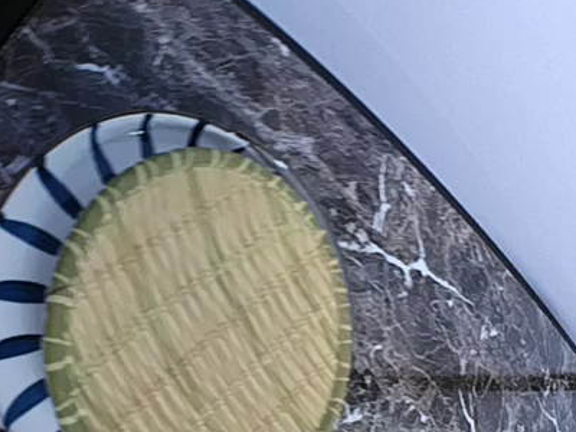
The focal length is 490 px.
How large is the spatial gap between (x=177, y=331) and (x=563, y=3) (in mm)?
326

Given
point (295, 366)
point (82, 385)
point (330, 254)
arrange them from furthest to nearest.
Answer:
point (330, 254)
point (295, 366)
point (82, 385)

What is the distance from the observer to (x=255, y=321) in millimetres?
246

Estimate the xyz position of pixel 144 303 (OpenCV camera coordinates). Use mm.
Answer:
(-60, 37, 201)

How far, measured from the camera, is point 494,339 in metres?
0.503

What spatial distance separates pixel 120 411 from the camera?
0.179m

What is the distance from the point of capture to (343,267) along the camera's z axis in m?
0.349

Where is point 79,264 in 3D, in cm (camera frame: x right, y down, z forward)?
(-7.8, 1.8, 17.3)

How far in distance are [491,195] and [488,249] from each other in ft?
0.211

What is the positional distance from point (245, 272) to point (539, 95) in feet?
0.957

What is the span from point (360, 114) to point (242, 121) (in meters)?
0.130

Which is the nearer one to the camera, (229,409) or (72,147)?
(72,147)

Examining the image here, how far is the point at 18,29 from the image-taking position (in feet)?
0.712

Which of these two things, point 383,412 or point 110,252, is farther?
point 383,412

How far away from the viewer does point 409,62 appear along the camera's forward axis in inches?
14.89

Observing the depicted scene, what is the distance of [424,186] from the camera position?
0.449 meters

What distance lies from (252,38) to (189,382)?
9.28 inches

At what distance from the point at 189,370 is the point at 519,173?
0.385 m

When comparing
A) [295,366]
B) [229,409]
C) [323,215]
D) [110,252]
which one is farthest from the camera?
[323,215]

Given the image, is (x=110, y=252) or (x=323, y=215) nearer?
(x=110, y=252)

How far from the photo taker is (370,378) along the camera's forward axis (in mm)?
348

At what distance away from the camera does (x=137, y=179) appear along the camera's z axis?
198mm

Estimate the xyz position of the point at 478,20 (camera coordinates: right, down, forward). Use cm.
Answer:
(14.3, -14.1, 32.7)
